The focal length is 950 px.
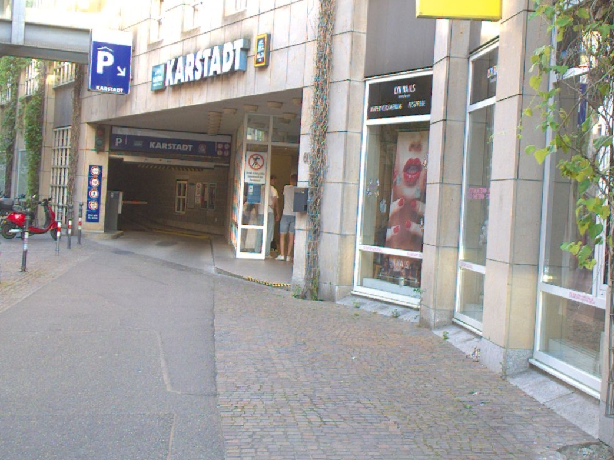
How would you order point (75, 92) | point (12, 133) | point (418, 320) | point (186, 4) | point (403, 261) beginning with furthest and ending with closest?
point (12, 133) > point (75, 92) > point (186, 4) > point (403, 261) > point (418, 320)

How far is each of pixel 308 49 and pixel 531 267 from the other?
7871mm

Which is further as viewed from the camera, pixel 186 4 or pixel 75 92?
pixel 75 92

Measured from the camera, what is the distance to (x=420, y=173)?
13.4 meters

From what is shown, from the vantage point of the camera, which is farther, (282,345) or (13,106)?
(13,106)

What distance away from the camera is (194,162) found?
28912mm

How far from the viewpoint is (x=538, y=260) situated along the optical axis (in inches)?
344

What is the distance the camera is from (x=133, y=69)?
2418 cm

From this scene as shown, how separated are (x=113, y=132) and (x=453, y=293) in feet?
61.1

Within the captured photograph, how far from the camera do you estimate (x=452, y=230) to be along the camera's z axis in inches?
461

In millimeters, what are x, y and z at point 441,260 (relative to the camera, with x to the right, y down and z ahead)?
(1655, 353, 11698)

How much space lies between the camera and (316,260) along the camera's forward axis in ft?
48.9

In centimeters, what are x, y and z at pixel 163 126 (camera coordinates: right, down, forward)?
(-408, -282, 2721)

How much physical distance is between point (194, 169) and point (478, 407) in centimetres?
2291

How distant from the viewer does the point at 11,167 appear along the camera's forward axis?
3771cm

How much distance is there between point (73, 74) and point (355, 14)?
1856 centimetres

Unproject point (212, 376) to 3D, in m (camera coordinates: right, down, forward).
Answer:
(-0.80, 1.19, 8.18)

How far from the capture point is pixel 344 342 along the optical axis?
10421 mm

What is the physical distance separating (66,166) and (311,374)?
2468 cm

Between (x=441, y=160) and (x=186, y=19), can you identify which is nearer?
(x=441, y=160)

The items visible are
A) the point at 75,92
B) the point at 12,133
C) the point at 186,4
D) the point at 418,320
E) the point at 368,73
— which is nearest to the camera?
the point at 418,320

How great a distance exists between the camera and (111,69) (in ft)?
77.9

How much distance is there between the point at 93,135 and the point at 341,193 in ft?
50.4
